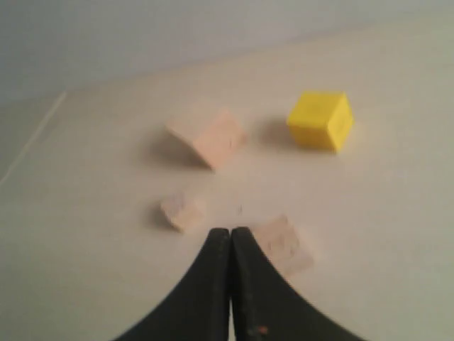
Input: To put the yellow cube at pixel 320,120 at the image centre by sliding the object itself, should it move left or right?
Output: left
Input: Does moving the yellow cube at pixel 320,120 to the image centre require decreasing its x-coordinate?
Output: yes
